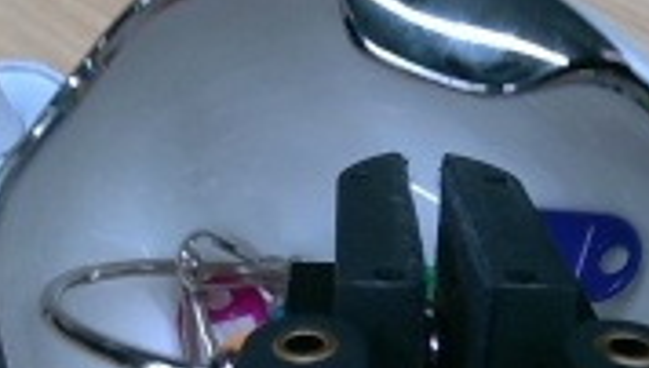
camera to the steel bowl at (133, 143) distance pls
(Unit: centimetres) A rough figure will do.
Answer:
~17 cm
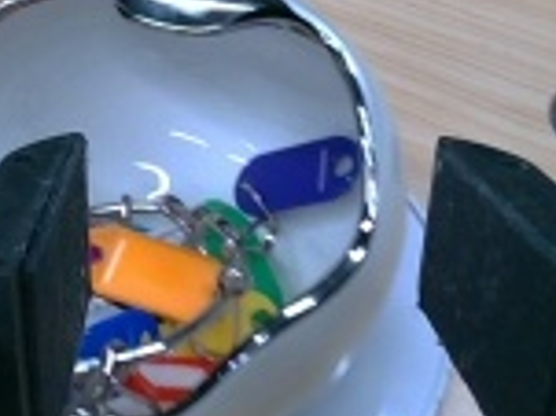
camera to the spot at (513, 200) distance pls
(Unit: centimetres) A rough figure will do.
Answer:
~9 cm
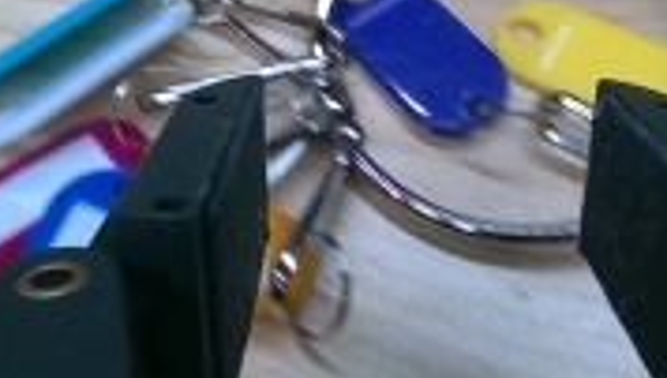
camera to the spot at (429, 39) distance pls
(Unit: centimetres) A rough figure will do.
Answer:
~16 cm
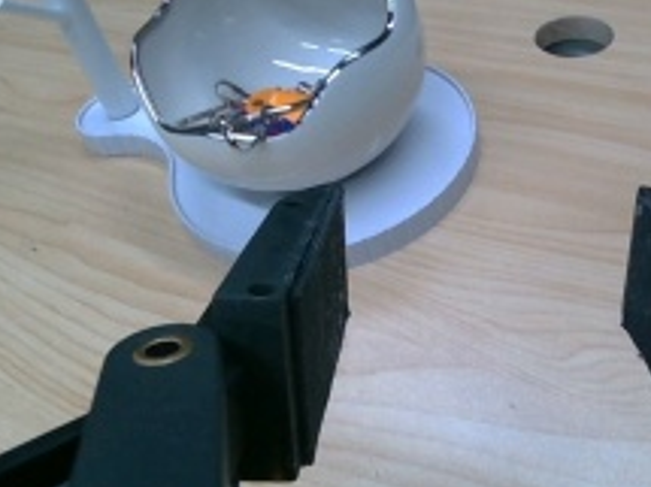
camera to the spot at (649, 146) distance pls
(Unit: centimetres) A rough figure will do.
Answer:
~31 cm
